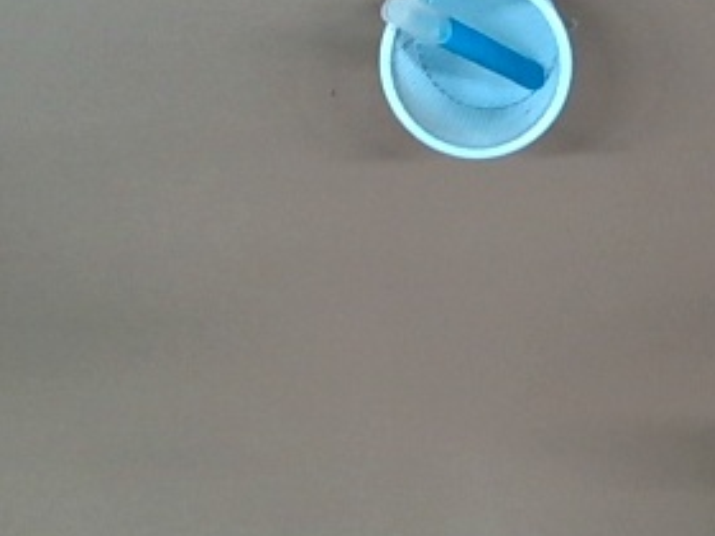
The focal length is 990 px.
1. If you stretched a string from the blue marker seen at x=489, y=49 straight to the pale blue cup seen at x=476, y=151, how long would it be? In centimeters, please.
6.0cm.
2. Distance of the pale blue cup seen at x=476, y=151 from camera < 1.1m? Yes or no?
Yes.
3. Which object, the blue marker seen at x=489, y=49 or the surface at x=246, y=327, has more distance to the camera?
The surface at x=246, y=327.
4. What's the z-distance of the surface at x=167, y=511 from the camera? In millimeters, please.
694mm.
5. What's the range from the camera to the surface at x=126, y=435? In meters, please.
0.679m.
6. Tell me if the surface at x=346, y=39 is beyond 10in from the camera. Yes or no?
Yes.
